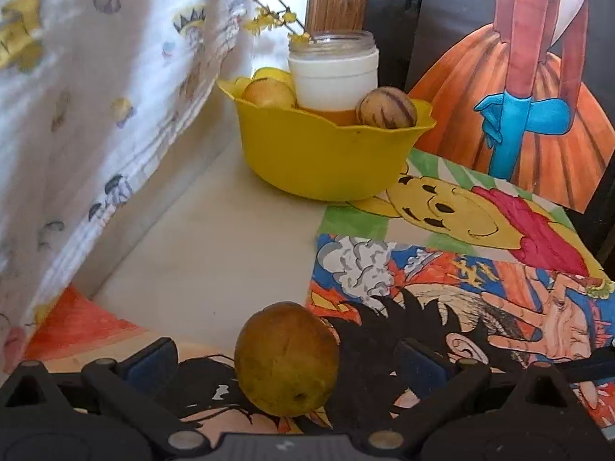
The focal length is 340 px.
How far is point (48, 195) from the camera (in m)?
0.125
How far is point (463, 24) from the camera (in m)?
0.468
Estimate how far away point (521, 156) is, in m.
0.606
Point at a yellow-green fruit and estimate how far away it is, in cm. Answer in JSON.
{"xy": [287, 358], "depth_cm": 14.2}
